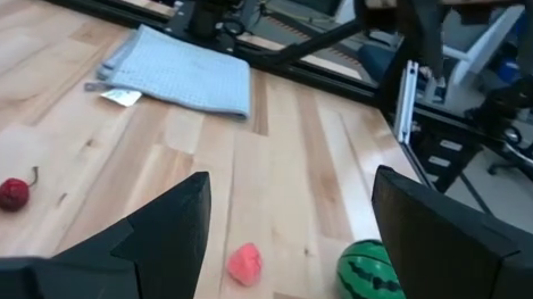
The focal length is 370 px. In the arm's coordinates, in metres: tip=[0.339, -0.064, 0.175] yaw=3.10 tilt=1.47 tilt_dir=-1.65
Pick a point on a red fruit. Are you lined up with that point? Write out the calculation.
Red fruit: at (10, 197)
Spot straight below the gripper: below the image
Error right in the image: about -0.142 m
Error up in the image: about 0.125 m
Image right, in the arm's axes = (cos(yaw), sin(yaw)) = (cos(3.10), sin(3.10)) = (-0.999, 0.042)
Image up, in the arm's axes = (-sin(yaw), cos(yaw)) = (-0.042, -0.999)
Move = error right * image right + error up * image up = -0.142 * (-0.999, 0.042) + 0.125 * (-0.042, -0.999) = (0.137, -0.131) m
New position = tip + move = (0.339, -0.064) + (0.137, -0.131) = (0.476, -0.195) m
Length of the move = sqrt(0.137^2 + (-0.131)^2) = 0.190 m
Lined up (within 0.02 m)? 0.190 >= 0.02, so no
